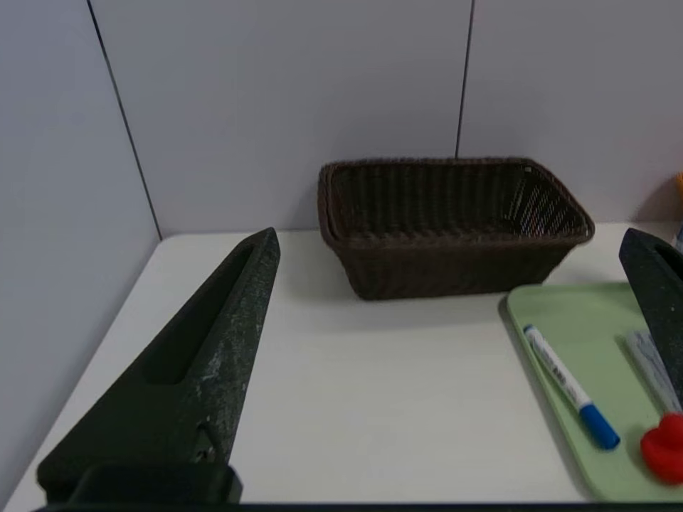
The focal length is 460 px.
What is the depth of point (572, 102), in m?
0.590
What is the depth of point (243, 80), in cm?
52.6
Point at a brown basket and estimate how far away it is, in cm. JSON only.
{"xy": [442, 226], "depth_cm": 64.3}
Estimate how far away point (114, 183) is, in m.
0.515
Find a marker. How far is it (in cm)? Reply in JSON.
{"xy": [603, 434], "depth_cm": 38.1}
